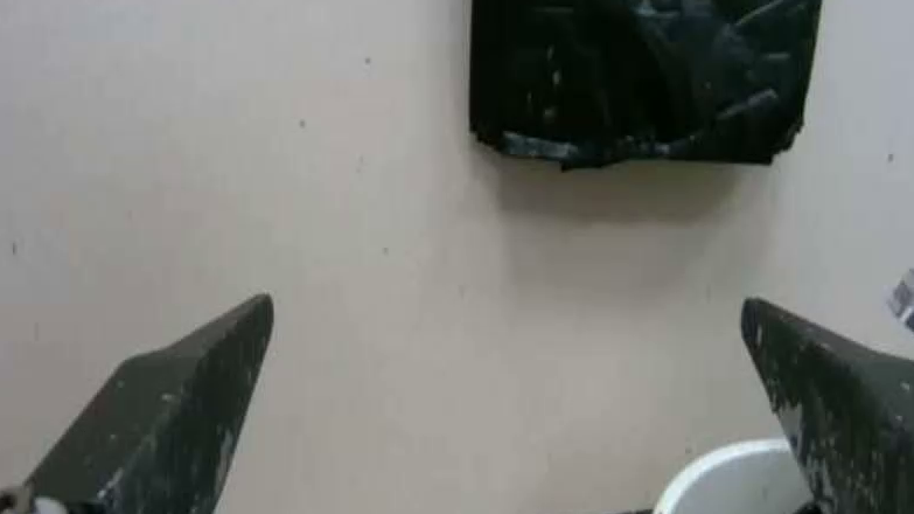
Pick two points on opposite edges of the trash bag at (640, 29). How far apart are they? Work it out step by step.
Actual size ≈ 30.8 cm
Edges: (473, 29), (816, 29)
Apparent size = 816 - 473 = 343 px
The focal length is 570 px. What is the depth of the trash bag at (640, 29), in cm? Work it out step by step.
Distance = focal length × actual size / apparent size = 570 × 30.8 / 343 = 51.2 cm
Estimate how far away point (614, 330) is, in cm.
63.3
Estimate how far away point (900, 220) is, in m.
0.643
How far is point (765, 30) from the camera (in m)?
0.495
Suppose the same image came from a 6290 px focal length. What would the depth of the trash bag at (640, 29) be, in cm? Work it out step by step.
Distance = focal length × actual size / apparent size = 6290 × 30.8 / 343 = 564.8 cm
